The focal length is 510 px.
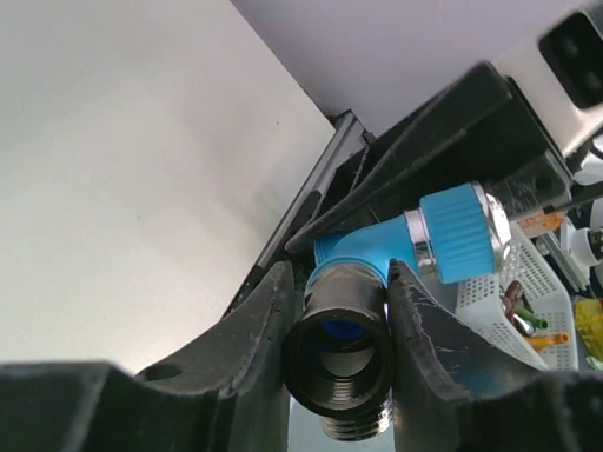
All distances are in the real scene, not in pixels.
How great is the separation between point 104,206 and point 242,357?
48.1 cm

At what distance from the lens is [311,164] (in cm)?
76.9

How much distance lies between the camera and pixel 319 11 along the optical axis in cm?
77.8

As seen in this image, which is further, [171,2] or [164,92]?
[171,2]

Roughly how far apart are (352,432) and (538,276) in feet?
3.58

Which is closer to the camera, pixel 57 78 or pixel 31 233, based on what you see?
pixel 31 233

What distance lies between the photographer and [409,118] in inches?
9.78

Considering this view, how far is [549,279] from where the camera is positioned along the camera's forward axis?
108.6 cm

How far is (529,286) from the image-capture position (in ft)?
3.61

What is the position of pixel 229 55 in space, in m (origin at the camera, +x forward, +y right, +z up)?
(0.720, -0.100, 0.241)

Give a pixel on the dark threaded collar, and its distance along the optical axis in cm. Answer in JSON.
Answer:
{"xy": [339, 353], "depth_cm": 13.1}

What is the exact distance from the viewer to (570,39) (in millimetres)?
206

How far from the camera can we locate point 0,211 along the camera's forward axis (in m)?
0.46

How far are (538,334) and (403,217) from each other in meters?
0.92

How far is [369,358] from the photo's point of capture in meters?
0.13

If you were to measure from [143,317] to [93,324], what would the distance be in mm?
48

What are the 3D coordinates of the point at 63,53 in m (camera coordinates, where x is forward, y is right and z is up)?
(0.544, -0.247, 0.180)

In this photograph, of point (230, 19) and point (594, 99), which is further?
point (230, 19)
